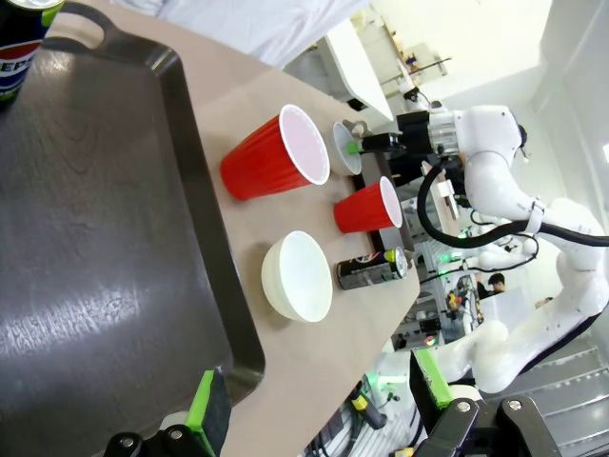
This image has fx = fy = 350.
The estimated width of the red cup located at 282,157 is 8 centimeters.
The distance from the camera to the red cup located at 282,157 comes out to 35 centimeters.
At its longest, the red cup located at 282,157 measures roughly 12 centimeters.
